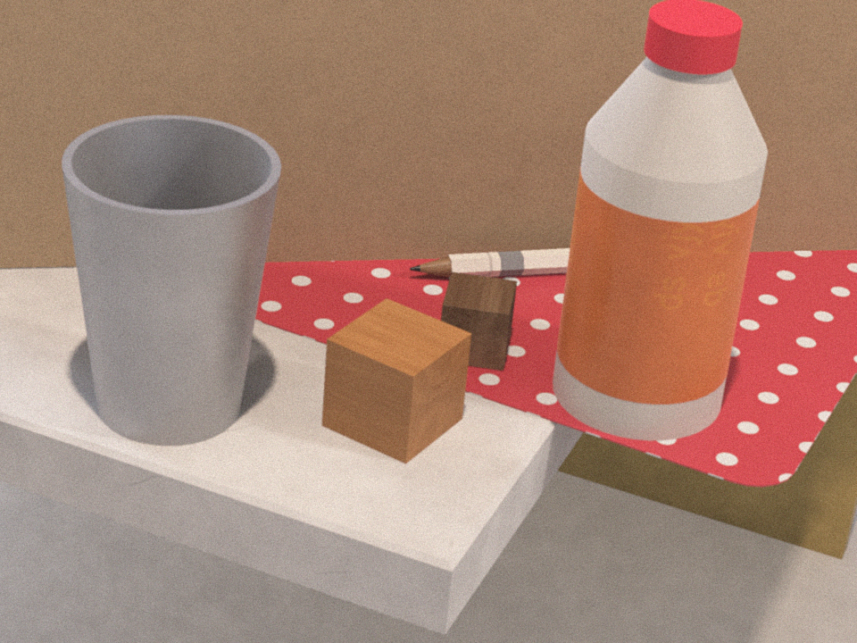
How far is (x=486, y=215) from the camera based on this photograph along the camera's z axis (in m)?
0.784

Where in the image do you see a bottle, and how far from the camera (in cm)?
[661, 234], 65.2 cm

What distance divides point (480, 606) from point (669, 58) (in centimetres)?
111.7

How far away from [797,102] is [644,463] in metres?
1.082

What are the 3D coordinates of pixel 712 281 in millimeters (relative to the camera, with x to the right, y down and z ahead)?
(94, -13, 665)

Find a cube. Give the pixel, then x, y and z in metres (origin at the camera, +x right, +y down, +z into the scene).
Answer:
(481, 315), at (0.019, -0.002, 0.713)

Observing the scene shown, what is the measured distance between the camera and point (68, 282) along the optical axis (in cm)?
75.4

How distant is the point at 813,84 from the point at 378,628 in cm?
97.7

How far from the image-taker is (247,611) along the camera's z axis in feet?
5.504

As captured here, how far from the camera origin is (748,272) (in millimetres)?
800

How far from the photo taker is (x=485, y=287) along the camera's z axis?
0.726 metres

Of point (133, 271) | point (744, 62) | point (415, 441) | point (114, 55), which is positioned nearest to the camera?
point (133, 271)

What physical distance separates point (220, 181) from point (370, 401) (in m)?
0.089

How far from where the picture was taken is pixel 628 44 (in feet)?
2.480

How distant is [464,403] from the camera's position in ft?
2.315

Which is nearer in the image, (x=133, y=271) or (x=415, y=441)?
(x=133, y=271)

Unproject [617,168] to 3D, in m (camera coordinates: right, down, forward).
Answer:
(0.061, -0.049, 0.649)

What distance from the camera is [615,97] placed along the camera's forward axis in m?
0.660
